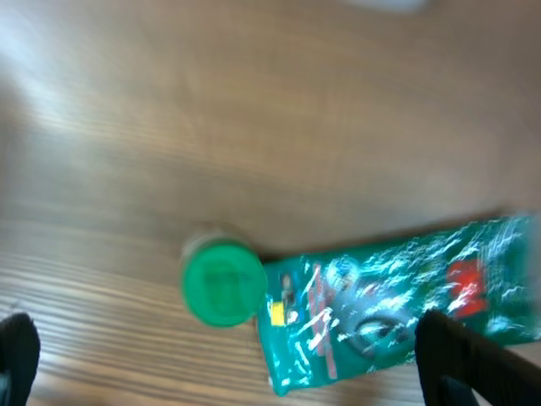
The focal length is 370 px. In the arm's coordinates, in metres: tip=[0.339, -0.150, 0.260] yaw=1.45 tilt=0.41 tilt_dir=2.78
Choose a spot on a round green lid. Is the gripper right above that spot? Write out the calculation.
Round green lid: at (223, 277)
Spot straight below the gripper: (198, 221)
Error right in the image ≈ 0.018 m
Error up in the image ≈ -0.036 m
Image right, in the arm's axes = (cos(yaw), sin(yaw)) = (cos(1.45), sin(1.45)) = (0.121, 0.993)
Image up, in the arm's axes = (-sin(yaw), cos(yaw)) = (-0.993, 0.121)
Move = error right · image right + error up · image up = 0.018 · (0.121, 0.993) + (-0.036) · (-0.993, 0.121) = (0.038, 0.014) m
New position = tip + move = (0.339, -0.150) + (0.038, 0.014) = (0.377, -0.136) m
Distance to move = √(0.038² + 0.014²) = 0.040 m
Lined up (within 0.02 m)? 0.040 ≥ 0.02, so no
